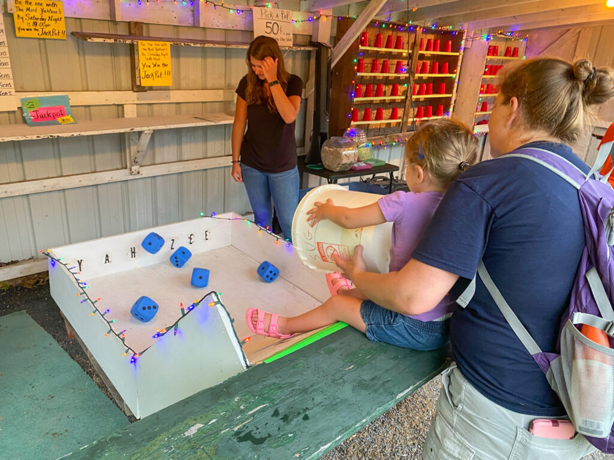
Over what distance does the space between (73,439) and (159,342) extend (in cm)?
60

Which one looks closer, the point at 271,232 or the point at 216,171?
the point at 271,232

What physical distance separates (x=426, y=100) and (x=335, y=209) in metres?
4.14

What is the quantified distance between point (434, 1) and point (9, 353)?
3.64 m

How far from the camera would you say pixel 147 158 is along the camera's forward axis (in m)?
3.18

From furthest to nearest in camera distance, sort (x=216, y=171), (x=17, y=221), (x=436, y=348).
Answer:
(x=216, y=171) > (x=17, y=221) > (x=436, y=348)

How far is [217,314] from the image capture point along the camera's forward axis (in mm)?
1362

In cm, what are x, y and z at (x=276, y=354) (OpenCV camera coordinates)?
(-9, 35, 125)

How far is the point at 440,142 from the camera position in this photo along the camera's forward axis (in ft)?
3.79

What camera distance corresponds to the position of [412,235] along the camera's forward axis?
1232 millimetres

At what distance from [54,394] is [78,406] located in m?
0.14

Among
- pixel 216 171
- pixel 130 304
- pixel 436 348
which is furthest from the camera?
pixel 216 171

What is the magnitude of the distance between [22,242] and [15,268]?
0.54ft

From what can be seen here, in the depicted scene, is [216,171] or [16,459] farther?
[216,171]

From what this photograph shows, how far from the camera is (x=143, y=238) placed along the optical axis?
8.64ft

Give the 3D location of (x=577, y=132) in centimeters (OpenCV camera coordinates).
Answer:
(52, -19, 88)

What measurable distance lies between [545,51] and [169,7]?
186 inches

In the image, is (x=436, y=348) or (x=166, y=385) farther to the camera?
(x=166, y=385)

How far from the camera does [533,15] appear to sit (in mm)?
4293

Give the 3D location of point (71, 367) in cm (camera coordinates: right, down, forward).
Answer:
(-111, 65, 213)

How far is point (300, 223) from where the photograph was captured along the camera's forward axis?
1.43m

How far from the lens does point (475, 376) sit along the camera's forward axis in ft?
3.19

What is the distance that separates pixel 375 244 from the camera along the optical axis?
1.34 m
